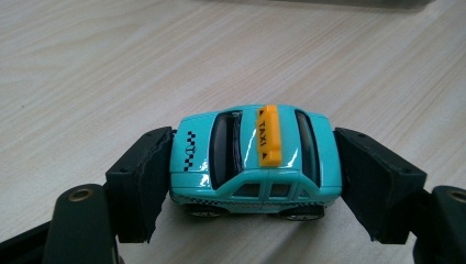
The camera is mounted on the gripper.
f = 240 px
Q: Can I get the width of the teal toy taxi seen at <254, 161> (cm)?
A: 3.8 centimeters
